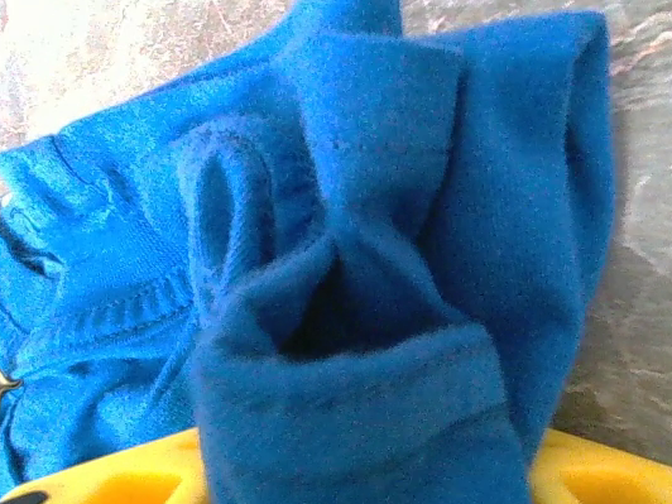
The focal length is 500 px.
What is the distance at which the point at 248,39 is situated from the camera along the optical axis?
0.370 ft

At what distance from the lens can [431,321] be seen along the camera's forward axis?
6.3cm

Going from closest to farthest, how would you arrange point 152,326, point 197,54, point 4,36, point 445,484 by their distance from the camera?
point 445,484 < point 152,326 < point 197,54 < point 4,36

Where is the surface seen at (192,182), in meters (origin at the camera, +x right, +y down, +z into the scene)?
(-0.022, -0.010, 0.076)

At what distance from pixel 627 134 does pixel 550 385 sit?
3.7 cm

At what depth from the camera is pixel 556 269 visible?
0.208 ft

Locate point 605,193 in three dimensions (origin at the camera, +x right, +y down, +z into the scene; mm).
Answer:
(38, -8, 68)

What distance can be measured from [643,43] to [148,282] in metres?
0.10

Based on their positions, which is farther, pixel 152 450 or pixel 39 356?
pixel 39 356

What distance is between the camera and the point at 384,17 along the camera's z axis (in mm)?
71

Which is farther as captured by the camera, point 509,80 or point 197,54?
point 197,54

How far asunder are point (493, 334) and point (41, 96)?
0.632 feet

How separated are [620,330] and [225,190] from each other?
63 millimetres

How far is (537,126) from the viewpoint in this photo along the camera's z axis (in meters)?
0.06

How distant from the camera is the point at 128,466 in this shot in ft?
0.24

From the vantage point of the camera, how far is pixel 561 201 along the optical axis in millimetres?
64

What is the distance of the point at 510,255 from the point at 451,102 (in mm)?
21

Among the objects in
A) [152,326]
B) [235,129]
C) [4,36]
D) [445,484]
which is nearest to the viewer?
[445,484]

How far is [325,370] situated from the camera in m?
0.06

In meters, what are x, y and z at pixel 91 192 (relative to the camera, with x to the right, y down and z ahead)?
(-0.046, -0.011, 0.096)

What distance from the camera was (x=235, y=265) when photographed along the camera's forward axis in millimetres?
69

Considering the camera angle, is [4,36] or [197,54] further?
[4,36]

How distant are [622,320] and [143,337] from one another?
90 millimetres
